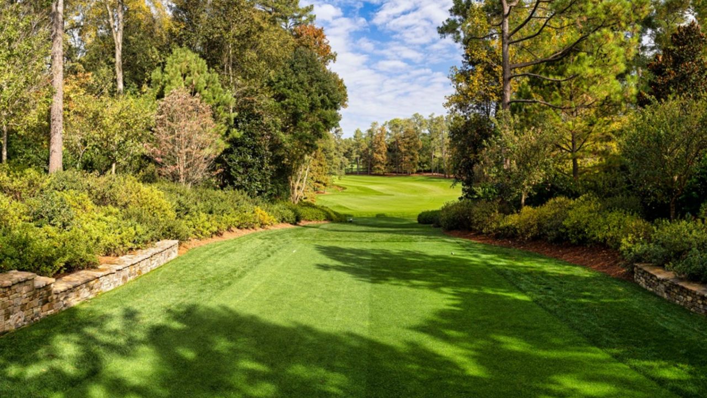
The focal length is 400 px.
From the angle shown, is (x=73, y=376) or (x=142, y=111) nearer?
(x=73, y=376)

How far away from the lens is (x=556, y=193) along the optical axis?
577 inches

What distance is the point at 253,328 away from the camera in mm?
5637

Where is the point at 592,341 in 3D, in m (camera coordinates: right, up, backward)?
(3.00, -1.79, -5.05)

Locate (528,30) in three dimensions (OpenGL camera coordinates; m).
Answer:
(7.96, 7.68, -18.30)

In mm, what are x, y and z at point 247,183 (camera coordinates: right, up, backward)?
(-5222, 746, -19734)

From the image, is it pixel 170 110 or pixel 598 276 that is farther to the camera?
pixel 170 110

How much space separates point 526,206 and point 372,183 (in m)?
51.2

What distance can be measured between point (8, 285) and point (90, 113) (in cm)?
1111

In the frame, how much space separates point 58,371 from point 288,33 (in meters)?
27.0

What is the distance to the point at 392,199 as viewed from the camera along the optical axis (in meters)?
47.3

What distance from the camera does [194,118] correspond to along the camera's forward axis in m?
15.4

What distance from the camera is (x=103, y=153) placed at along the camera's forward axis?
50.4 ft

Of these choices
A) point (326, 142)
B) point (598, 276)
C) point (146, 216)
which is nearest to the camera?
point (598, 276)

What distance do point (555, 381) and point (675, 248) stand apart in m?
5.28

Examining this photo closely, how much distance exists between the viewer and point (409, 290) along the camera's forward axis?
7.51 m

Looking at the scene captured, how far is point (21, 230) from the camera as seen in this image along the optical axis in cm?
673

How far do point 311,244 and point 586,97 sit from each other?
471 inches

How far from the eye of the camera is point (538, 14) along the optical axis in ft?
70.4

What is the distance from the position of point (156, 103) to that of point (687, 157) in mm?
16998

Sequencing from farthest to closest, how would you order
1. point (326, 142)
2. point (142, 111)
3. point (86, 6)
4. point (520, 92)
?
point (326, 142), point (86, 6), point (520, 92), point (142, 111)

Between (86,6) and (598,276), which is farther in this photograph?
(86,6)

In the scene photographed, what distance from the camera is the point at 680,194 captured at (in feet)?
29.9
